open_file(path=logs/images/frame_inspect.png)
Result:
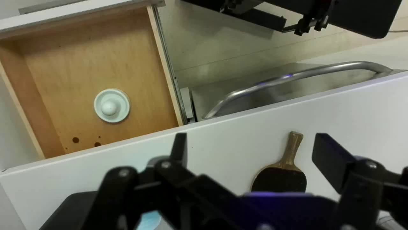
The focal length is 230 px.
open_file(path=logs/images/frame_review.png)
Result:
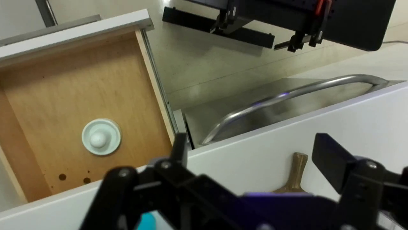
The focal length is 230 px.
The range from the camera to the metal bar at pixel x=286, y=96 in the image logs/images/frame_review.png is 63 centimetres.
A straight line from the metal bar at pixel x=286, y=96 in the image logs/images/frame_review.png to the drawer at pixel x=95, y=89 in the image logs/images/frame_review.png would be 52 centimetres long.
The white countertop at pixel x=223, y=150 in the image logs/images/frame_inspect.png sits 61 centimetres from the camera.
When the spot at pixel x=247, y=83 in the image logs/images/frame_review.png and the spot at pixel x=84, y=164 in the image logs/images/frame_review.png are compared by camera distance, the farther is the spot at pixel x=247, y=83 in the image logs/images/frame_review.png.
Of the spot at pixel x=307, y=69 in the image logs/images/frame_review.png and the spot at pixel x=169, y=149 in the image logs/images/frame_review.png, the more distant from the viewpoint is the spot at pixel x=307, y=69 in the image logs/images/frame_review.png.
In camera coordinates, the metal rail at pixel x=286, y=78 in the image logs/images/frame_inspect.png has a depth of 65 centimetres.
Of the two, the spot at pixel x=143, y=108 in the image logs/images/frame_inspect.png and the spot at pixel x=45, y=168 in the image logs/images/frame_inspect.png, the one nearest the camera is the spot at pixel x=45, y=168 in the image logs/images/frame_inspect.png.
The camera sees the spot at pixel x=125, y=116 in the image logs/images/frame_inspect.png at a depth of 70 centimetres.
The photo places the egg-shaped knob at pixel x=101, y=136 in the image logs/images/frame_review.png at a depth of 61 centimetres.
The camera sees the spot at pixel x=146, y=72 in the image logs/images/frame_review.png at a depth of 64 centimetres.
